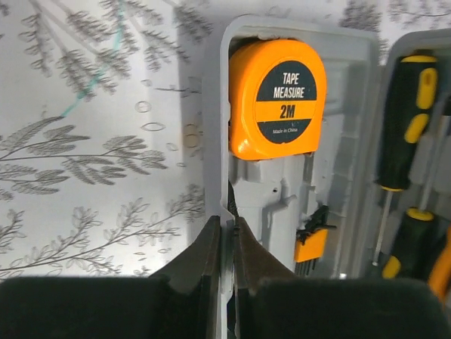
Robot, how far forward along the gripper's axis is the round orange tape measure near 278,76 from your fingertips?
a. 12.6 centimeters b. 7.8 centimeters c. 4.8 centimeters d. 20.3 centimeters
c.
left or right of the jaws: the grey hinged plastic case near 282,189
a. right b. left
a.
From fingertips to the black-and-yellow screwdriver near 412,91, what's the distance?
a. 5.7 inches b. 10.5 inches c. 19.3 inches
a.
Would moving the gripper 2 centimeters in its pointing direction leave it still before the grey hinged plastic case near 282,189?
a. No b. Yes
b.
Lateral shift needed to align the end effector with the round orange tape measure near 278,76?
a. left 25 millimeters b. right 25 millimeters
b.
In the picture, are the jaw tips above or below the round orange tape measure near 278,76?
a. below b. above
a.
